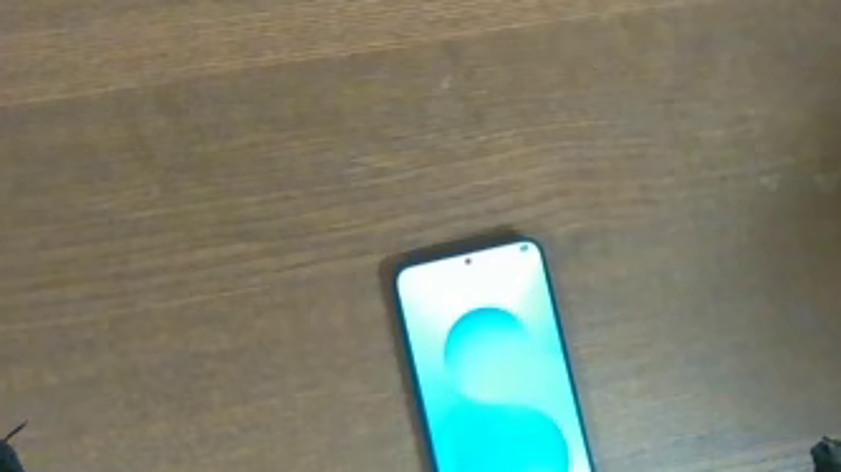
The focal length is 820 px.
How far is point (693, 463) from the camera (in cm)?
41.2
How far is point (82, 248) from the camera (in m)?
0.373
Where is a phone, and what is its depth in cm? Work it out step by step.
Location: (486, 342)
Opposite edges: (426, 429), (577, 396)
Size in pixels = √((577 - 426)² + (429 - 396)²) = 155 px
Real size ≈ 7.4 cm
Distance from the camera = focal length · real size / size in pixels = 820 · 7.4 / 155 = 39.1 cm
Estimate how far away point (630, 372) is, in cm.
41.1
